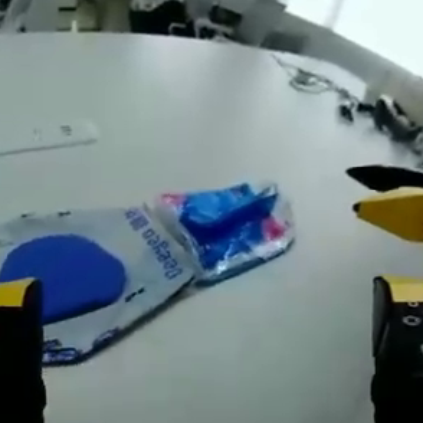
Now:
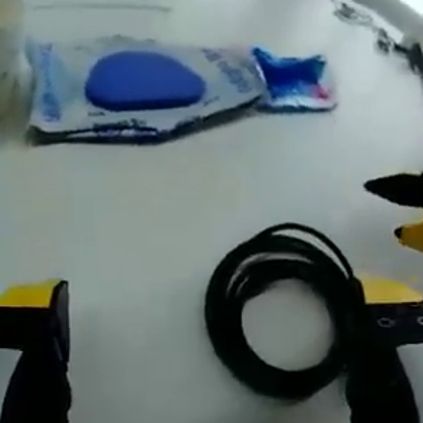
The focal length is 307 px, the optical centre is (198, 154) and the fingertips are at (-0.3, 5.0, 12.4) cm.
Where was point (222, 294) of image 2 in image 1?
out of view
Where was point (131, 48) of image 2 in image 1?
[42, 232]
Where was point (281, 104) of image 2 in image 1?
[222, 270]
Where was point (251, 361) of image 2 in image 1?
out of view
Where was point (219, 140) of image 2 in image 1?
[147, 342]
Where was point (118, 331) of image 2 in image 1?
out of view
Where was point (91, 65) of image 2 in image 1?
[1, 264]
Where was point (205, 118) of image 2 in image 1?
[126, 328]
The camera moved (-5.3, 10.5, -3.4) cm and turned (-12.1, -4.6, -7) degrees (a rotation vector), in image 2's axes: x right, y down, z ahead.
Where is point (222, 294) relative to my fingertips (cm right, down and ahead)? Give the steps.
In image 1: out of view, so can't triangulate
Depth by eye ~ 16.1 cm
Right of the camera ~ 1.4 cm
Down from the camera ~ 8.0 cm
Offset = (right, down, depth) - fingertips = (1.4, 8.0, 16.1) - (-0.3, 5.0, 12.4) = (1.7, 3.0, 3.7) cm
Would the fingertips close on that exact spot? no
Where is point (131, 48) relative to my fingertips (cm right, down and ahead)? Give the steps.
In image 1: (42, 232)
Lens distortion: too large to triangulate
Depth by eye ~ 28.6 cm
Right of the camera ~ -6.6 cm
Down from the camera ~ -10.5 cm
Offset = (right, down, depth) - fingertips = (-6.6, -10.5, 28.6) - (-0.3, 5.0, 12.4) = (-6.3, -15.5, 16.2) cm
Would the fingertips close on that exact spot? no
